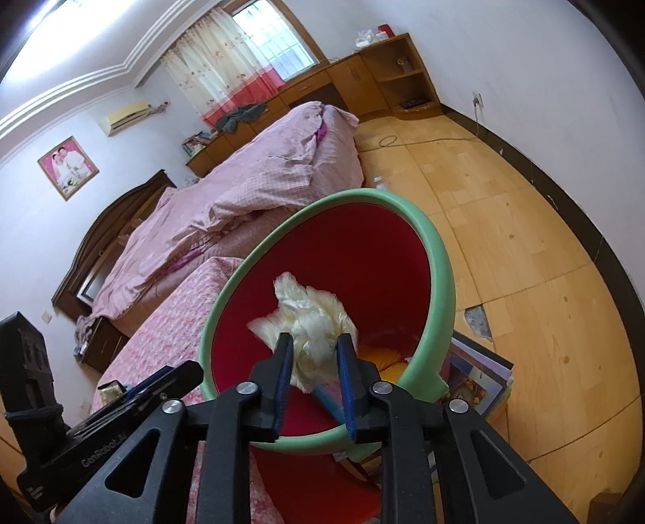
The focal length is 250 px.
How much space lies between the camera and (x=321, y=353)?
11.6cm

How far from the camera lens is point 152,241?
1.659 m

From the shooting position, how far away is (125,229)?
1933 mm

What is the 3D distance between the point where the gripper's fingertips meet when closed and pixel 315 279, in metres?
0.197

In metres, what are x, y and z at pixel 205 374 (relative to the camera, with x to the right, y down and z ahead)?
(-0.102, 0.090, 0.201)

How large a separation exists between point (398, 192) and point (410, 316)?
1066mm

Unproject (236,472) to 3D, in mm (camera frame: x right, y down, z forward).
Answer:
(-19, 47, 44)

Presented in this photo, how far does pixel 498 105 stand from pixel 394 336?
1234mm

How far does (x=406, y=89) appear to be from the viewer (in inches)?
69.39

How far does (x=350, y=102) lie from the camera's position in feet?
7.301

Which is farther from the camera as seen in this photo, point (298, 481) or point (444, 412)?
point (298, 481)

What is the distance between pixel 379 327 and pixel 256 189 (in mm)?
506

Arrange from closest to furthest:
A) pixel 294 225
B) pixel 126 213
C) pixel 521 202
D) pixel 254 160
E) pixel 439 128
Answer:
1. pixel 294 225
2. pixel 521 202
3. pixel 254 160
4. pixel 439 128
5. pixel 126 213

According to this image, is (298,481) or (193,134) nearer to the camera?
(298,481)

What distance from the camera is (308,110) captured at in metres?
1.395

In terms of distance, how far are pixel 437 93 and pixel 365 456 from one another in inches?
91.44

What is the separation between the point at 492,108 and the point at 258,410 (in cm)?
148.3

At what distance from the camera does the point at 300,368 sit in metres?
0.119

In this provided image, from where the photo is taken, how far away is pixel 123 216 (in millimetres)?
1963

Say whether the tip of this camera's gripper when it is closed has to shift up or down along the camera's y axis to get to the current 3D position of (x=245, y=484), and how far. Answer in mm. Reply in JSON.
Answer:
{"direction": "down", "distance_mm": 16}

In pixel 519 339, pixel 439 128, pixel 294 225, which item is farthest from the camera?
pixel 439 128

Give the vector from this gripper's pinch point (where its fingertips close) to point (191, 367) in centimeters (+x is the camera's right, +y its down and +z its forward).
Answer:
(-8.6, 2.6, 1.7)

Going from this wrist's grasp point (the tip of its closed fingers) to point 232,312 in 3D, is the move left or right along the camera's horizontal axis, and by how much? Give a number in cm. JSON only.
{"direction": "left", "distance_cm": 9.9}

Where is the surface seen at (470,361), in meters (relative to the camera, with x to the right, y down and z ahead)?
(0.228, 0.127, 0.304)

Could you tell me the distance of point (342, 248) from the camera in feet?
0.969

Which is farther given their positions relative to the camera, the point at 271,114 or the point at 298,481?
the point at 271,114

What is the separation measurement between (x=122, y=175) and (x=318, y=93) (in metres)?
2.431
